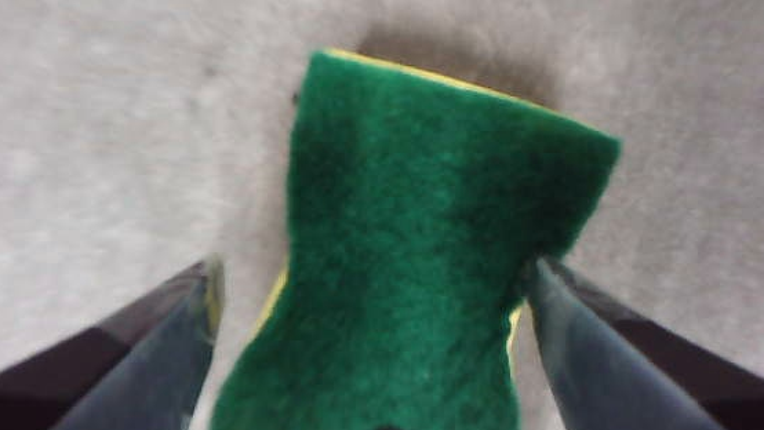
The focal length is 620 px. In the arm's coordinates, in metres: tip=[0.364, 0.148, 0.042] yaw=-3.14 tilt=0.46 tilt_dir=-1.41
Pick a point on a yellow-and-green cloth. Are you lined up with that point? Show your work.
Yellow-and-green cloth: pixel (422, 263)
Going straight down, the gripper lands at: (377, 271)
Offset right in the picture: about 0.010 m
Offset up in the picture: about 0.003 m
Picture right, in the arm's axes = (cos(yaw), sin(yaw)) = (cos(-3.14), sin(-3.14)) = (-1.000, -0.002)
Picture up, in the arm's axes = (-sin(yaw), cos(yaw)) = (0.002, -1.000)
Move = offset right * picture right + offset up * picture up = 0.010 * (-1.000, -0.002) + 0.003 * (0.002, -1.000) = (-0.010, -0.003) m
Target = tip + move = (0.364, 0.148) + (-0.010, -0.003) = (0.354, 0.145) m
Length of the move = sqrt((-0.010)^2 + (-0.003)^2) = 0.010 m
Lined up (within 0.02 m)? 0.010 < 0.02, so yes
